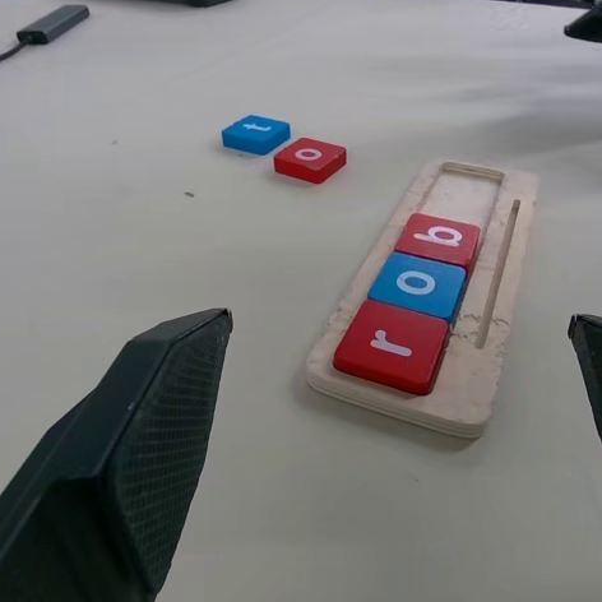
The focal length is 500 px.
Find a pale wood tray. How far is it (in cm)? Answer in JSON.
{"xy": [492, 199], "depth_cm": 26.1}
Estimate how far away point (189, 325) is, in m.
0.084
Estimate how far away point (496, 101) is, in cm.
37.2
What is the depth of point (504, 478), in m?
0.149
